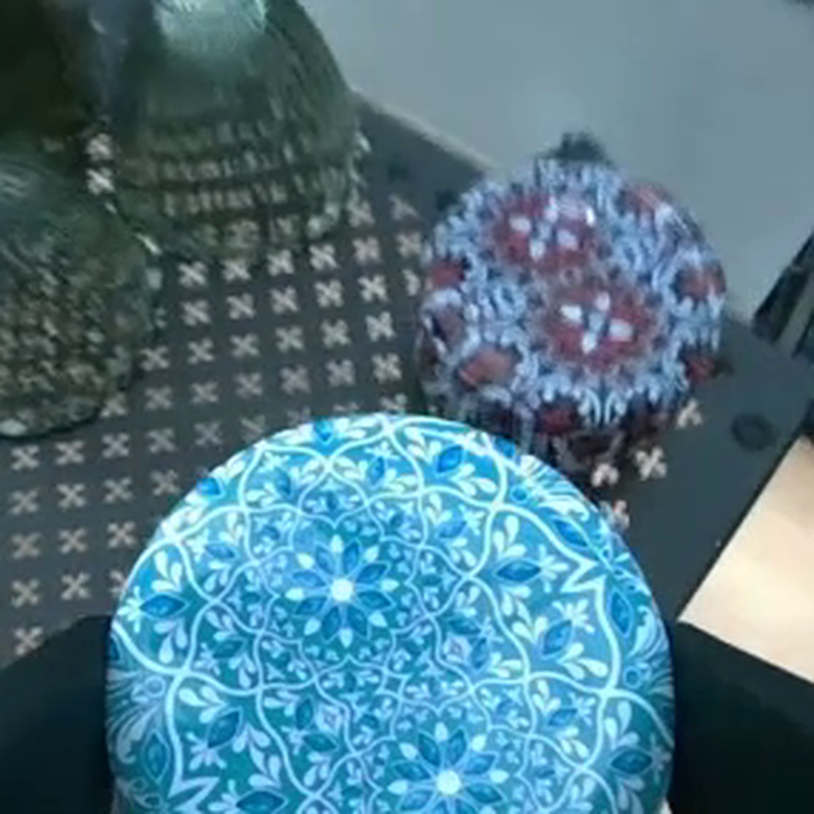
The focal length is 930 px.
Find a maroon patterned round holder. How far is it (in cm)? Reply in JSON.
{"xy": [573, 274], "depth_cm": 18.7}
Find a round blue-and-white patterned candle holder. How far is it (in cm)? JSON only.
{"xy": [388, 656], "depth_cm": 9.8}
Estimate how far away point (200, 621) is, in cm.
9.9
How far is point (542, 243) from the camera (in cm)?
18.9
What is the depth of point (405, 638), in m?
0.099
